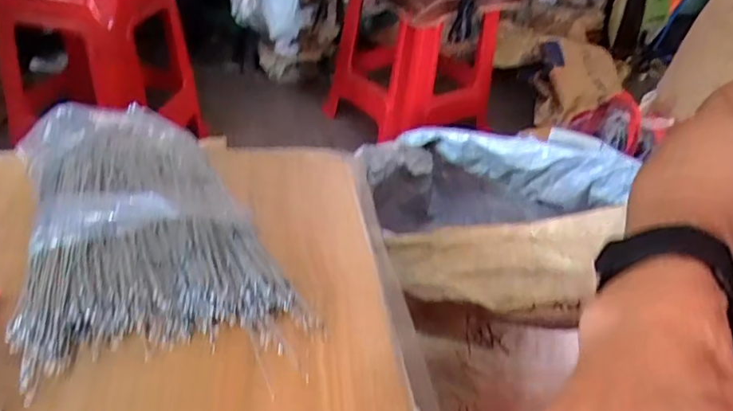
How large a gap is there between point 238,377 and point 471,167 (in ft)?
1.742

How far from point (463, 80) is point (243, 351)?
1969mm

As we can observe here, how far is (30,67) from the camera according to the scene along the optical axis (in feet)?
6.132

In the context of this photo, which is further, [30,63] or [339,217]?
[30,63]

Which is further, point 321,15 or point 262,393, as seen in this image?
point 321,15

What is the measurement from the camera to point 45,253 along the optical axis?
325 millimetres

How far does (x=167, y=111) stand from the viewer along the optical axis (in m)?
1.501

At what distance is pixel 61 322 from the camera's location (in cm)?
29.4

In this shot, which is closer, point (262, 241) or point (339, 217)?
point (262, 241)

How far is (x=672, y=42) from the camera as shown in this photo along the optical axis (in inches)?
89.25

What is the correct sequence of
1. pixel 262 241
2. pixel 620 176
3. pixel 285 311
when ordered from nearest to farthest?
pixel 285 311 < pixel 262 241 < pixel 620 176

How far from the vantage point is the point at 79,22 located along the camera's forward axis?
115.9 centimetres

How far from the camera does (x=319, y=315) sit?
0.338 m

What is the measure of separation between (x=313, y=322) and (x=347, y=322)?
20 mm

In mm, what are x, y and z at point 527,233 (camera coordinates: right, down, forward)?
(142, 25, 502)

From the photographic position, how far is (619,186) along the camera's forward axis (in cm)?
63.7

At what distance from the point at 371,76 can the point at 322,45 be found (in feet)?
0.819

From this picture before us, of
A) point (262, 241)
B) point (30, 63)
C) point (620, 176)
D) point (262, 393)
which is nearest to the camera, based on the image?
point (262, 393)

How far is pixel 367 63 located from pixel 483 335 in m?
1.442

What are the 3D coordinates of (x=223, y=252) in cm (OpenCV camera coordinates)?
(-9.1, 3.0, 35.3)

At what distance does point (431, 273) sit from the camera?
1.606ft

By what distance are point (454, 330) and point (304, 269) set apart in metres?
0.288

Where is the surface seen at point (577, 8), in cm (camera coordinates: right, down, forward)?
(80.0, -75.3, 216.7)
